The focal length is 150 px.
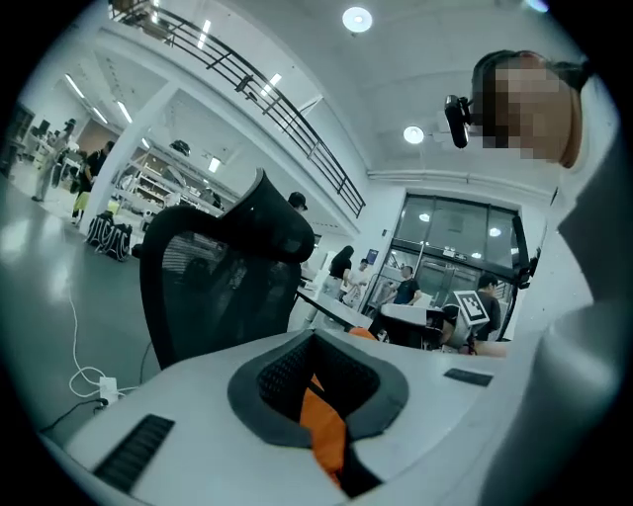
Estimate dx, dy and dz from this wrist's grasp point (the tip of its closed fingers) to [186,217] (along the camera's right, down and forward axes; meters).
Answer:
(-0.209, -0.107, 0.075)

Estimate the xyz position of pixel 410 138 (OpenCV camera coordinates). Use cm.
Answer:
(242.3, -294.6, 292.2)

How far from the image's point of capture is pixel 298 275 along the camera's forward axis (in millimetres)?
589

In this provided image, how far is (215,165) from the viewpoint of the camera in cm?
308.3

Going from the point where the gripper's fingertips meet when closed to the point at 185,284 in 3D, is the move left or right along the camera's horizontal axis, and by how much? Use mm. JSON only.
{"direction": "left", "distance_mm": 234}

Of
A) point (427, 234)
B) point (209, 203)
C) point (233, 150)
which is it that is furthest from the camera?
point (427, 234)

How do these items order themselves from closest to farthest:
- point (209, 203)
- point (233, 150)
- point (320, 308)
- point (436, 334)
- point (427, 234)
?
point (436, 334) < point (320, 308) < point (209, 203) < point (233, 150) < point (427, 234)

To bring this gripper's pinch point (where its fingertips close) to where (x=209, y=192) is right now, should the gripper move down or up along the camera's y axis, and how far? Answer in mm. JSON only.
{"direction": "up", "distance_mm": 1013}

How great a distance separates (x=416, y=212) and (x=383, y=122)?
9.855ft

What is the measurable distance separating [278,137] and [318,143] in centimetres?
124.3

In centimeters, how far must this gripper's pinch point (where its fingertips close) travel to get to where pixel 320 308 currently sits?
120.2

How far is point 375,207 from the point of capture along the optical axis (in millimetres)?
4660

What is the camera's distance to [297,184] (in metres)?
2.898

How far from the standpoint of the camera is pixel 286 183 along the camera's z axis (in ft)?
10.124

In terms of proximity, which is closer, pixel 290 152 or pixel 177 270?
pixel 177 270

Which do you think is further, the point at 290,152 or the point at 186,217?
the point at 290,152

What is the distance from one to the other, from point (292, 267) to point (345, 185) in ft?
13.712

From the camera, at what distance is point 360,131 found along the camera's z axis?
3.754 m

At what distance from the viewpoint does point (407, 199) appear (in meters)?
4.390

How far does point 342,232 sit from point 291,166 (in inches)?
105.48

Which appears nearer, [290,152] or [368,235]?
[290,152]

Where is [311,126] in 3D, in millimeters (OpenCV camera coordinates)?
(-133, -2964, 2872)

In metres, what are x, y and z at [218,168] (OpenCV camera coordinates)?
(-2.825, -2.426, 3.503)

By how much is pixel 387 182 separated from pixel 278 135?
403.5cm

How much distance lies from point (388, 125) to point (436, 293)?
496.9 cm

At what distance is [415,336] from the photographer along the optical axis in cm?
19.0

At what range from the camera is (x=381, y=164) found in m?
4.739
